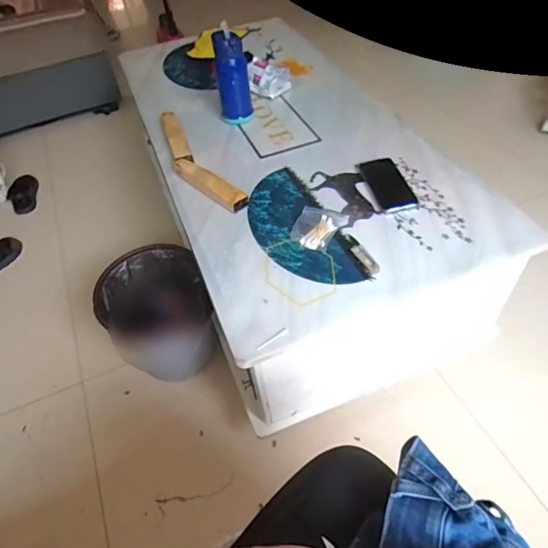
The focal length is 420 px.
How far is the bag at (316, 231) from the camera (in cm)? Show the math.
Opposite edges: (328, 209), (308, 249)
True span across the view ≈ 8.4 cm
Span in the image = √((328 − 308)² + (249 − 209)²) = 45 px
Depth = focal length × true span / span in the image = 420 × 8.4 / 45 = 78.4 cm
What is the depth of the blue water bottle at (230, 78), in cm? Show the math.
Opposite edges: (225, 21), (238, 124)
True span across the view ≈ 25.1 cm
Span in the image = √((238 − 225)² + (124 − 21)²) = 104 px
Depth = focal length × true span / span in the image = 420 × 25.1 / 104 = 101.4 cm
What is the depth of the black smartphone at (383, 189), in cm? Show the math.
Opposite edges: (374, 159), (402, 210)
True span across the view ≈ 12.1 cm
Span in the image = √((402 − 374)² + (210 − 159)²) = 58 px
Depth = focal length × true span / span in the image = 420 × 12.1 / 58 = 87.6 cm
